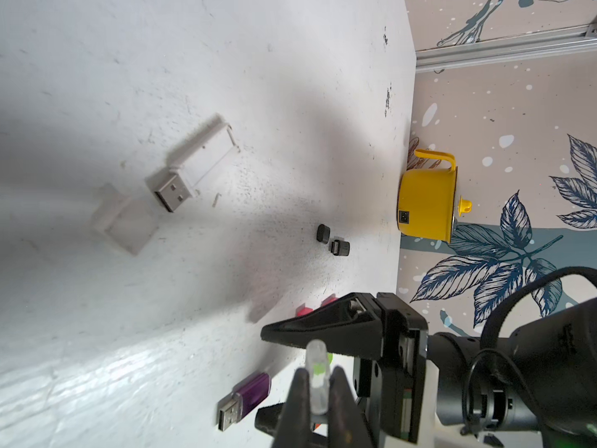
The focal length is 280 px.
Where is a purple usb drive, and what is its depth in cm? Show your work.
Pixel: (244, 399)
Opposite edges: (218, 422), (269, 377)
Size in pixels = √((269 - 218)² + (422 - 377)²) = 68 px
Physical size ≈ 4.5 cm
Depth = focal length × physical size / size in pixels = 280 × 4.5 / 68 = 18.5 cm
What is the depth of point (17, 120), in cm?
8.5
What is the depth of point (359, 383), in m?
0.21
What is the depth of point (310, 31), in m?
0.24
